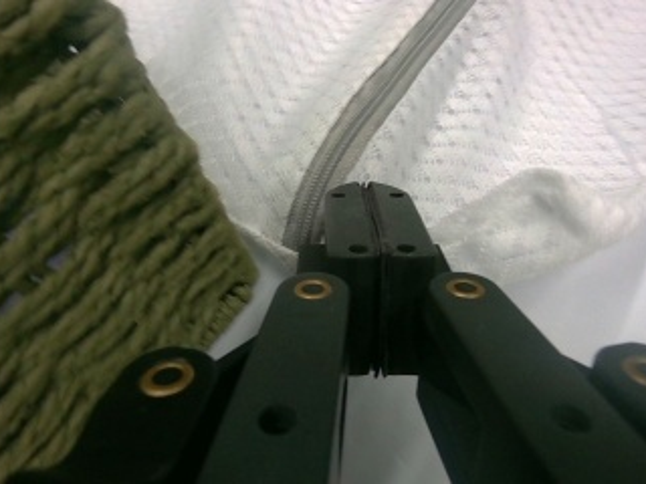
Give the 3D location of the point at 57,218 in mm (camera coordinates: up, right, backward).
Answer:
(3, -39, -65)

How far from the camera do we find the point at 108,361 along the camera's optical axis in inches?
3.52

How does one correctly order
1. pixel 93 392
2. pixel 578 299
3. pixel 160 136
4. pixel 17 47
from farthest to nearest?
pixel 578 299
pixel 93 392
pixel 160 136
pixel 17 47

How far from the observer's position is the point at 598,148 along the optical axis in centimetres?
12.5

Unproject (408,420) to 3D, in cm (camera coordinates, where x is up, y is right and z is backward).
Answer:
(-4.4, 2.1, -10.6)

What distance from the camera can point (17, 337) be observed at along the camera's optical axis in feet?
0.23

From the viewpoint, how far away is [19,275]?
6.4 cm

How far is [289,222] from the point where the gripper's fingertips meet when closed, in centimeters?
1.6

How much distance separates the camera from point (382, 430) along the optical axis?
0.11 meters

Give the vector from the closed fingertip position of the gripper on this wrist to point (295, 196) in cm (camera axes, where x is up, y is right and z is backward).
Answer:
(0.7, -1.5, -0.3)

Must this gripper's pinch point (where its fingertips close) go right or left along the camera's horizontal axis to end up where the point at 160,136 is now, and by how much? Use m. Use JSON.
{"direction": "left", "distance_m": 0.034}

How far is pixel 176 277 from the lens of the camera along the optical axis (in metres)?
0.10

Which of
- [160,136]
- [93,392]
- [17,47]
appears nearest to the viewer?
[17,47]

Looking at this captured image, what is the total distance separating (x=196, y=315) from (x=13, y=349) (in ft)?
0.14

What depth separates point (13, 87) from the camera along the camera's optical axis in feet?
0.17

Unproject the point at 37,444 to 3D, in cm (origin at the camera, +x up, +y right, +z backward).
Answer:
(-3.8, -5.4, -8.4)

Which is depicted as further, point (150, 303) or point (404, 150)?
point (404, 150)

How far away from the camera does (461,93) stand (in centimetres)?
12.8

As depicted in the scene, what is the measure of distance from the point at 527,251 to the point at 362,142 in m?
0.05

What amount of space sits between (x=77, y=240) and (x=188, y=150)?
0.02 meters

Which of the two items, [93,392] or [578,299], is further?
[578,299]

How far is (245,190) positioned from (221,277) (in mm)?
23

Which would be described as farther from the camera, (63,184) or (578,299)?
(578,299)

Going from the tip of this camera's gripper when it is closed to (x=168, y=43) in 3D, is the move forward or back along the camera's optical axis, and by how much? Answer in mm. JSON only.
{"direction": "forward", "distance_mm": 31}

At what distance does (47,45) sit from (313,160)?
0.226 feet

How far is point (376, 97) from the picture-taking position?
0.400ft

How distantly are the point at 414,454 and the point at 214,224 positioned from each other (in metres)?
0.07
